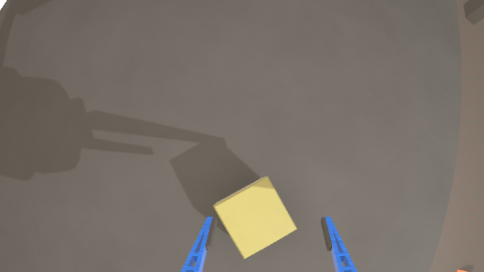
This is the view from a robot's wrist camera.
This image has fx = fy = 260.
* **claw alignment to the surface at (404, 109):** 13.9cm to the right and 3.2cm up
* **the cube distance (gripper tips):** 2.1cm
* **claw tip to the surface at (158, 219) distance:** 10.2cm
